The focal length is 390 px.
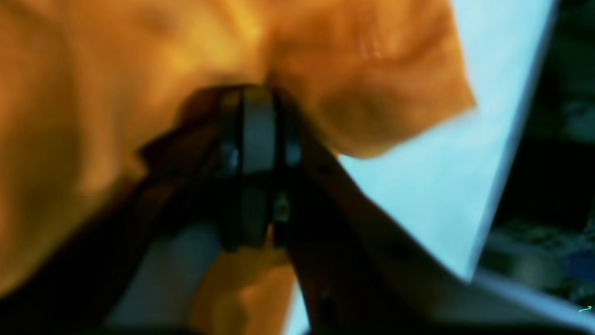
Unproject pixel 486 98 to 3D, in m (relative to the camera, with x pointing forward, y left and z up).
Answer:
(0.277, -0.128, 0.048)

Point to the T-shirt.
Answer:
[74, 20]

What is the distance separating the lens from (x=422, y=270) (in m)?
0.066

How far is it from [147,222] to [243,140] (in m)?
0.034

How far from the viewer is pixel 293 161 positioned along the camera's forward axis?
9.3 centimetres

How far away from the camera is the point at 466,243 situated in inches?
12.01

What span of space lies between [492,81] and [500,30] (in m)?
0.035

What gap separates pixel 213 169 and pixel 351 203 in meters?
0.033

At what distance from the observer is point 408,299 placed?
2.38 inches

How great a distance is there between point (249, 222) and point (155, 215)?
0.110 feet

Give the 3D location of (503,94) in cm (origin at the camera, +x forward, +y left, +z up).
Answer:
(29.7, -14.8, 5.4)

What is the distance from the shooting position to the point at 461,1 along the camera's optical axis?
0.230 meters

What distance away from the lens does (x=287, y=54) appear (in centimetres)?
12.5

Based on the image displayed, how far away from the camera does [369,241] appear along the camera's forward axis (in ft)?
0.230

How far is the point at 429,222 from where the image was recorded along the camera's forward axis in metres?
0.257
